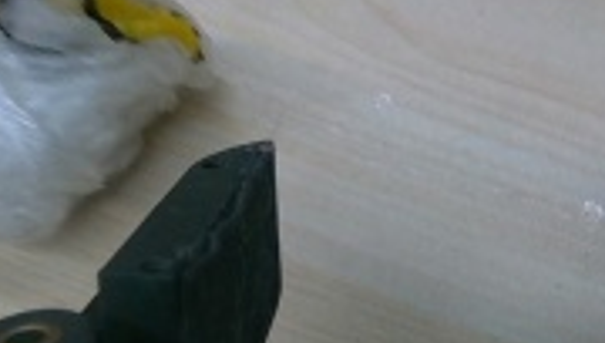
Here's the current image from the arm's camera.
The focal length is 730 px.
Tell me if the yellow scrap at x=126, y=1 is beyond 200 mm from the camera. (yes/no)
no
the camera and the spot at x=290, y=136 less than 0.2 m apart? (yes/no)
yes
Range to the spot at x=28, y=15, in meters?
Depth: 0.117 m.
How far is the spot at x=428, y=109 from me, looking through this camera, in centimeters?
I'd say 14.1 cm.
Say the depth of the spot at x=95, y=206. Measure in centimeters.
About 14.3 cm from the camera.
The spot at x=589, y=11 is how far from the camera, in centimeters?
The camera is 14.5 cm from the spot at x=589, y=11.
